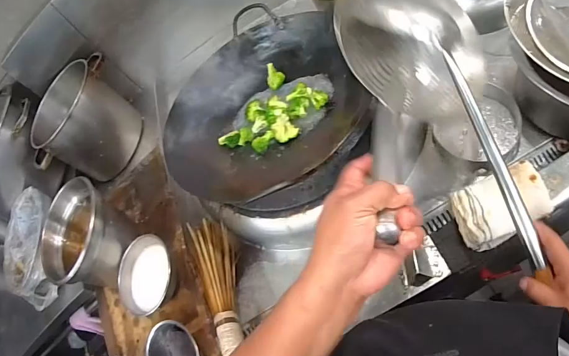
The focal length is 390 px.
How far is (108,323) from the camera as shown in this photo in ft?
2.745

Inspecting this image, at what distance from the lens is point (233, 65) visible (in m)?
0.807

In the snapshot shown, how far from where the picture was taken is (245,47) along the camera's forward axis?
819 millimetres

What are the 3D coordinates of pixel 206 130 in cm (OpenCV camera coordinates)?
(-15.7, -9.2, 74.9)

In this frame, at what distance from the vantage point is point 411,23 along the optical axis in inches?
16.98

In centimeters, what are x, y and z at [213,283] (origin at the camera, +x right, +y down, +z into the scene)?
(-14.2, 19.1, 70.3)

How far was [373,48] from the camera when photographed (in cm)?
52.9

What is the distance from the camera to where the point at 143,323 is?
2.582 feet

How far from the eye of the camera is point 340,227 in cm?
29.7

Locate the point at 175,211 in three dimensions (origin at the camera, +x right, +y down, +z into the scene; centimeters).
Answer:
(-25.4, 6.9, 86.2)

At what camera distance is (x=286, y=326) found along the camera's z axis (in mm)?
307

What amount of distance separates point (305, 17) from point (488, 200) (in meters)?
0.539

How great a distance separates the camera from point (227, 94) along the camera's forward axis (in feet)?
2.586

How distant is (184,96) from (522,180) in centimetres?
64.9
